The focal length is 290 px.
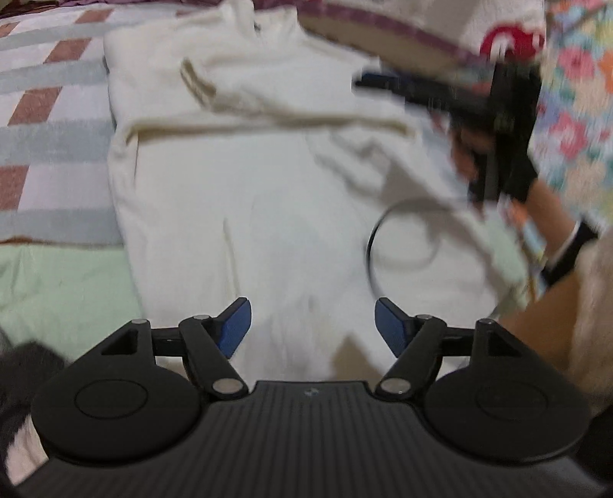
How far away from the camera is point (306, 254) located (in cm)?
27.8

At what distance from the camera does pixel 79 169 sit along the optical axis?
0.709 feet

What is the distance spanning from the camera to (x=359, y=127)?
41.9cm

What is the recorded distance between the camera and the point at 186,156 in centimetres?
27.0

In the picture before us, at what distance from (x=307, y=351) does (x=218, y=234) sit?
129 millimetres

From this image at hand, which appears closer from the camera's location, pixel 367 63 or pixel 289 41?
pixel 289 41

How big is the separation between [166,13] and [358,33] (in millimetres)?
458

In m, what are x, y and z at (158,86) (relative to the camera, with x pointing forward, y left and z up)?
(0.269, 0.178, 0.180)

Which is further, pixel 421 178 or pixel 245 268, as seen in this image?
pixel 421 178

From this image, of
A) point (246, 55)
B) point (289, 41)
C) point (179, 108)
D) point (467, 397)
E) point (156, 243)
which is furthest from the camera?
point (289, 41)

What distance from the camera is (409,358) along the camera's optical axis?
7.3 centimetres

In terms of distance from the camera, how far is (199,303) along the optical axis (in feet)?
0.696

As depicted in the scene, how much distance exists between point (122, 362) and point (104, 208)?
0.219 m

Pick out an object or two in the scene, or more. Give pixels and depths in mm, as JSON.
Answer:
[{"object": "cream sweater", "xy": [245, 199], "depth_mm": 278}]

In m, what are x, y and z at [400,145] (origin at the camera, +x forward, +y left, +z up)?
(0.447, -0.150, 0.156)

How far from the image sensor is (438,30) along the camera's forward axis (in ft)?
1.824

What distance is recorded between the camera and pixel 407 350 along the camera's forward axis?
0.079 metres

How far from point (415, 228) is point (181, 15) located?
56.9 cm
